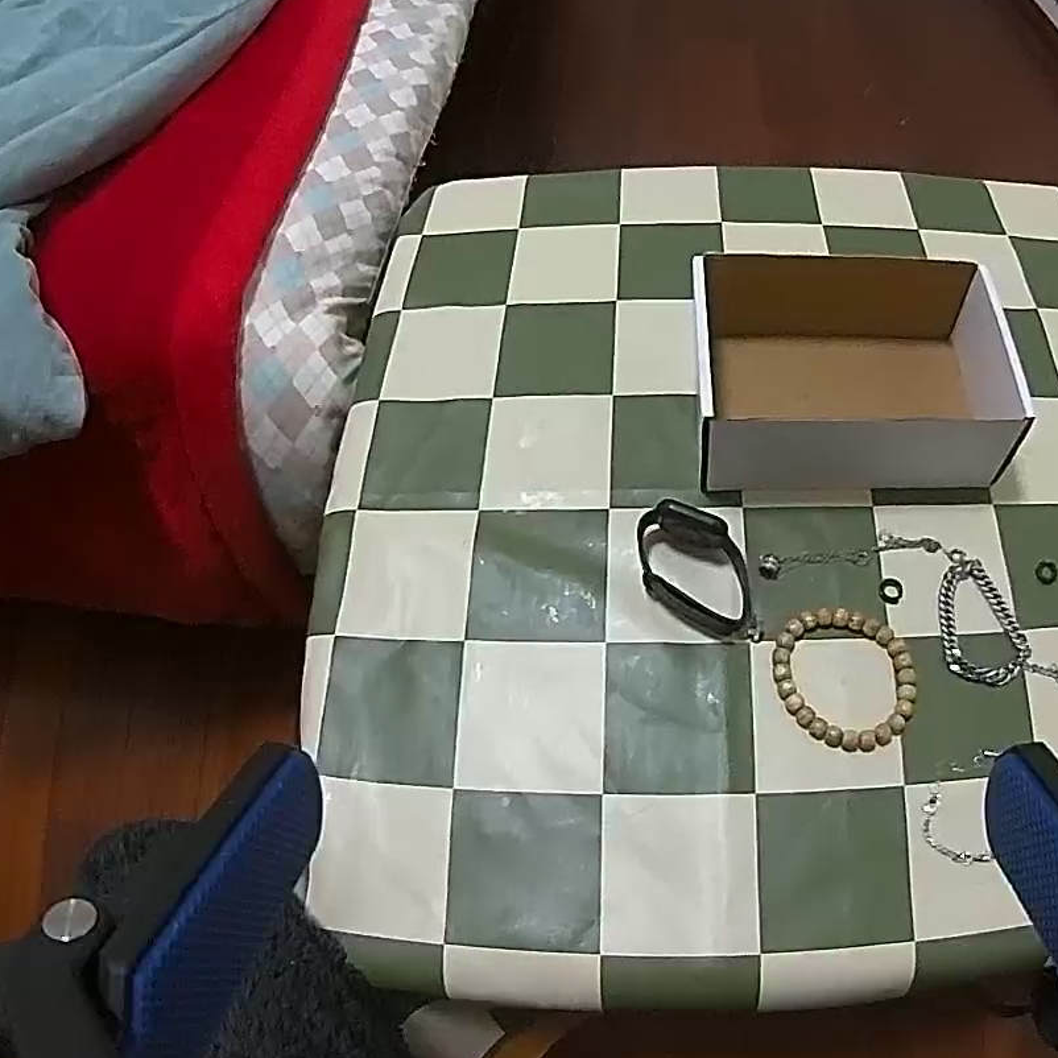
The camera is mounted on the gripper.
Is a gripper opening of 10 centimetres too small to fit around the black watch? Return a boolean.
false
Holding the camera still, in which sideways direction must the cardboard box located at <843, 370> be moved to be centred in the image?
left
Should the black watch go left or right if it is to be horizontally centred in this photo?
left
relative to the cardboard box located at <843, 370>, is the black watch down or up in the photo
down
